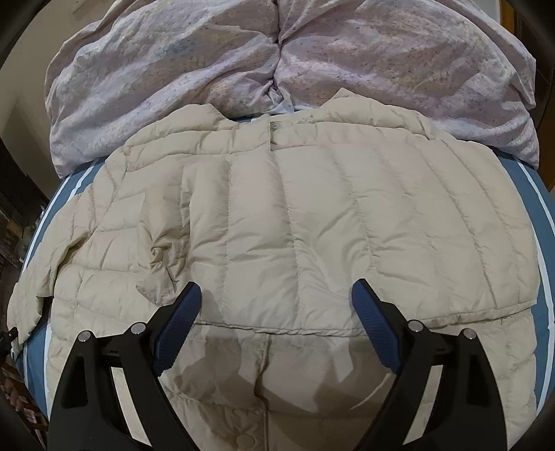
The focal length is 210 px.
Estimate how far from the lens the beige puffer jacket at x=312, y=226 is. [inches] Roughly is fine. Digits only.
6
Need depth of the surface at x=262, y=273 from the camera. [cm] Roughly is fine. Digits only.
13
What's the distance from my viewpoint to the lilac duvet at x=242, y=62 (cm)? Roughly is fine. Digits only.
24
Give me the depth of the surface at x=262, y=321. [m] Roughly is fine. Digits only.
0.12
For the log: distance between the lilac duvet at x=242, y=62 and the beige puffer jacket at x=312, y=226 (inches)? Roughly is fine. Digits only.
10
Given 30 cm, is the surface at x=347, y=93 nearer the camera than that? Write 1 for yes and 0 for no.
1
